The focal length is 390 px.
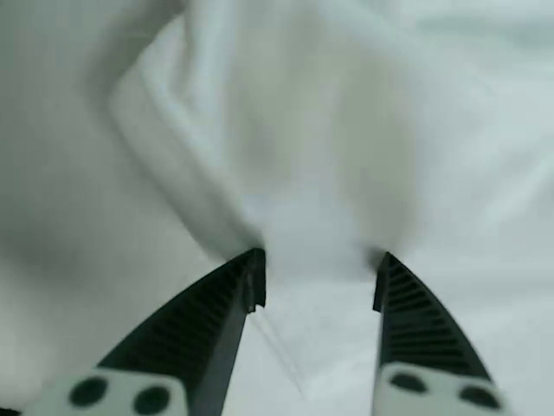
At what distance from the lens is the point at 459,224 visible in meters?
0.124

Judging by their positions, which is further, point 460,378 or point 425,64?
point 425,64

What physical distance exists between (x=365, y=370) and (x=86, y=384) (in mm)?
104

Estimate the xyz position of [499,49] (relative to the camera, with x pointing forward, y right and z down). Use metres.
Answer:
(0.104, 0.057, -0.042)

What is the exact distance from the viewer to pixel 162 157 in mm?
116

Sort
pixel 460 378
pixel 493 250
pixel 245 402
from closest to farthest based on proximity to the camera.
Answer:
pixel 460 378 < pixel 493 250 < pixel 245 402

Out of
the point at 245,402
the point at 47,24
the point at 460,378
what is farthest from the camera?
the point at 245,402

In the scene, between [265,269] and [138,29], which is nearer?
[138,29]

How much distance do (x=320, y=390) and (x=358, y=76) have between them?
0.114 metres

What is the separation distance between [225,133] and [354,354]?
0.301 ft

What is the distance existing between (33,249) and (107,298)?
0.029 m

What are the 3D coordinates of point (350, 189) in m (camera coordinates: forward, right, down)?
(0.120, 0.020, -0.006)

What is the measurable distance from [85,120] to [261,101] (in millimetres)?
51

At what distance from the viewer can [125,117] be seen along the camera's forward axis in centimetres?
11.2

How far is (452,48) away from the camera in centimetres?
10.4

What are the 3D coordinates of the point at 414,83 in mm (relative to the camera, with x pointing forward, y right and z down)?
(107, 35, -34)

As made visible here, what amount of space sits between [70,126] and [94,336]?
0.249ft

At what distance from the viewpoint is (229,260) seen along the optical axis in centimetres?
12.3

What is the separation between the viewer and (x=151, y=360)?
8.3 centimetres

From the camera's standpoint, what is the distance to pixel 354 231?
125 mm

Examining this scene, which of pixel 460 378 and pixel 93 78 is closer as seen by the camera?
pixel 460 378

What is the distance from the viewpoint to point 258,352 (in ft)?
0.474

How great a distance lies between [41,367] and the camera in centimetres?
14.8
